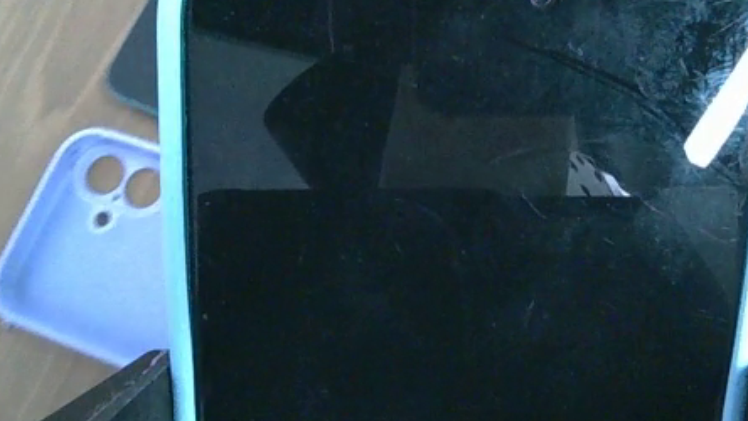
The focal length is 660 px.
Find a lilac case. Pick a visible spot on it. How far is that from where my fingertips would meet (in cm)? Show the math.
Where the fingertips would meet: pixel (459, 386), depth ≈ 9.5 cm
Lilac case: pixel (76, 278), depth ≈ 24.0 cm
Forward = object depth − fingertip depth = 24.0 − 9.5 = 14.5 cm
Right of the fingertips ≈ -13.9 cm
Down from the fingertips ≈ 1.3 cm
Total distance = √(forward² + right² + down²) = √(14.5² + (-13.9)² + 1.3²) = 20.1 cm
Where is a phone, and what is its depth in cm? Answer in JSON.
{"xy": [474, 135], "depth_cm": 7.6}
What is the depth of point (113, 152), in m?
0.256
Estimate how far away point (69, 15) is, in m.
0.281
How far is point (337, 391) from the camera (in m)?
0.082
